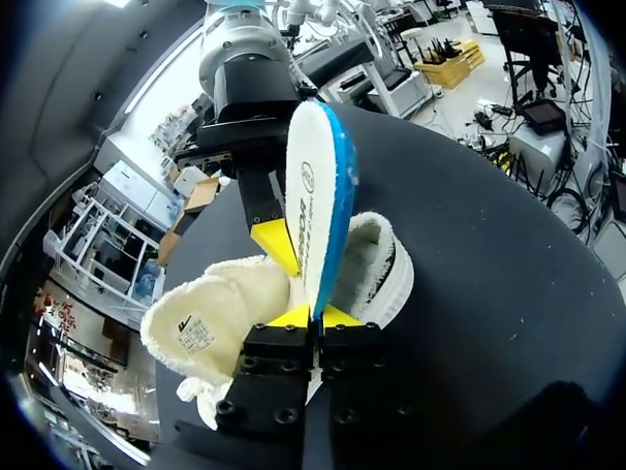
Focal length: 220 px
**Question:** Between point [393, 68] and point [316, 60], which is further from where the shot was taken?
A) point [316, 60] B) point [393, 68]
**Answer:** B

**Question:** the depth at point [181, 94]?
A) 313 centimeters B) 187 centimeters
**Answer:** A

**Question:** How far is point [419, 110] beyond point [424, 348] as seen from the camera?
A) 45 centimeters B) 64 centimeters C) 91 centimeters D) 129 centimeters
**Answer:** D

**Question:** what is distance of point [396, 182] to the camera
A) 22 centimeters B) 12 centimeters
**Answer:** A

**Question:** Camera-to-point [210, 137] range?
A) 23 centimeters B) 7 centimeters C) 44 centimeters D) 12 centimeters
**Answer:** D

